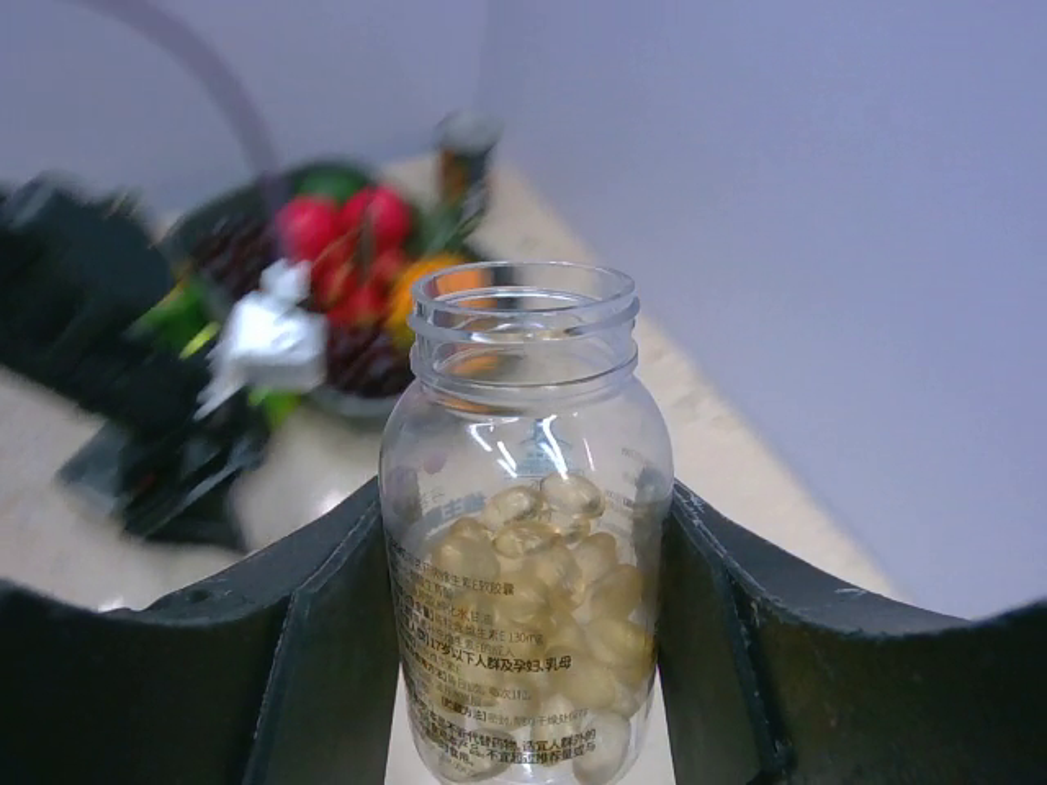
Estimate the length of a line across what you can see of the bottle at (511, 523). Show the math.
Real size: about 4.5 cm
Edge pixels: (385, 523), (661, 523)
Size in the image = 661 - 385 = 276 px
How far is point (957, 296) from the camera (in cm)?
47.5
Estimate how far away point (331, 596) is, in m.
0.081
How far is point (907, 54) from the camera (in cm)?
44.4
